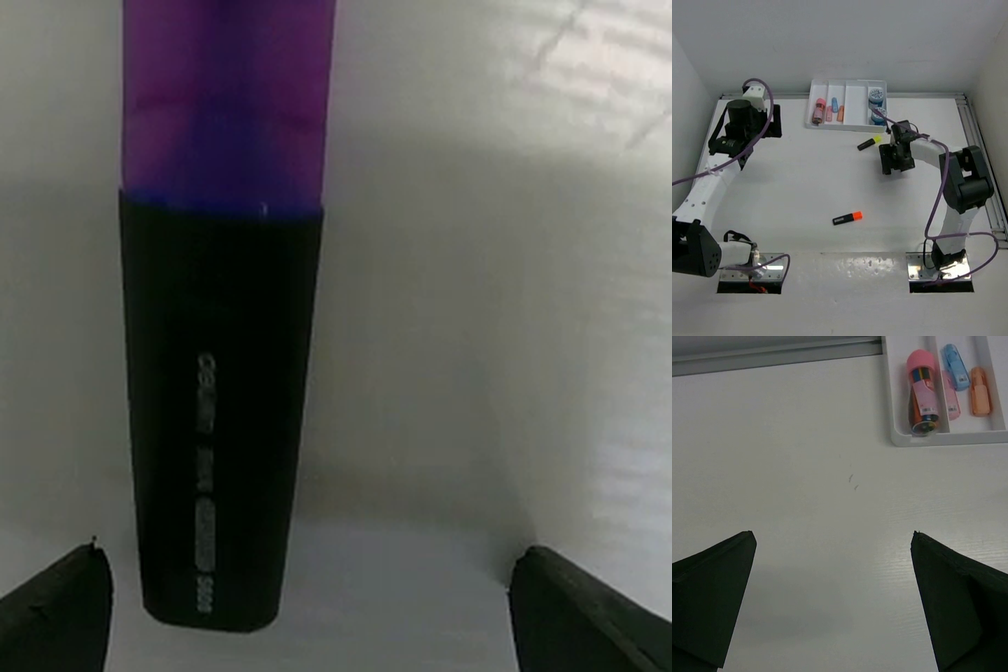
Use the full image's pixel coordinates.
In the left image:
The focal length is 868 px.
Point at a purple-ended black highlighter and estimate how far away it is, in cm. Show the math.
Pixel: (220, 343)
Edge pixels: (124, 270), (314, 283)
Size in the image = √((314 − 124)² + (283 − 270)²) = 190 px
Physical size ≈ 2.5 cm
Distance = focal length × physical size / size in the image = 868 × 2.5 / 190 = 11.4 cm
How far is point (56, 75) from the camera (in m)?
0.12
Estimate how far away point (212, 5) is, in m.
0.10
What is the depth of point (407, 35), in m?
0.11
